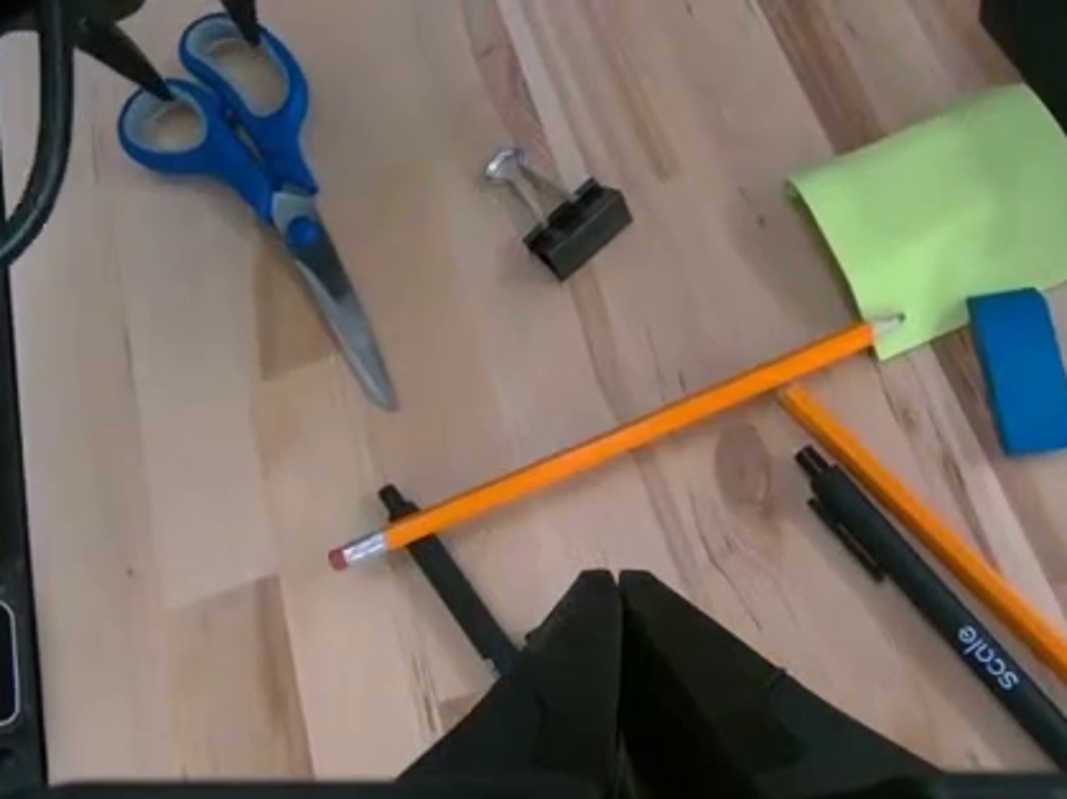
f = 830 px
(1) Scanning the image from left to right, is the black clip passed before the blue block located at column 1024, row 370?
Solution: Yes.
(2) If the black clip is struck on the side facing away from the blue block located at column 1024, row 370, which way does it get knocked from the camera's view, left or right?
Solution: Right.
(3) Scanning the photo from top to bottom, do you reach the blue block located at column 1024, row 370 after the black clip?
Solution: Yes.
